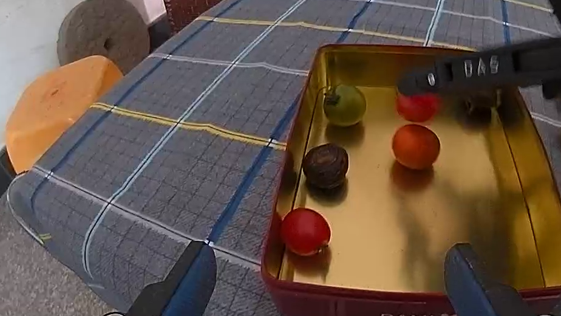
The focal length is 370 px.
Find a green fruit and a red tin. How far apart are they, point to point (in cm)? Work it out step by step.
Green fruit: pixel (345, 104), depth ≈ 30.6 cm
Red tin: pixel (539, 185), depth ≈ 23.0 cm
Difference in the image plane ≈ 14.7 cm
Depth difference = 30.6 - 23.0 = 7.6 cm
Distance = sqrt(difference in the image plane^2 + depth difference^2) = sqrt(14.7^2 + 7.6^2) = 16.5 cm
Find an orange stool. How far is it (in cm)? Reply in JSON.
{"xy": [62, 106], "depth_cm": 67.6}
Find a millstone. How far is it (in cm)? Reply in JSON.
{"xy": [103, 33], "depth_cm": 135.4}
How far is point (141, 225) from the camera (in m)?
0.26
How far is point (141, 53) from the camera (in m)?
1.57
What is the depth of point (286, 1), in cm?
54.9
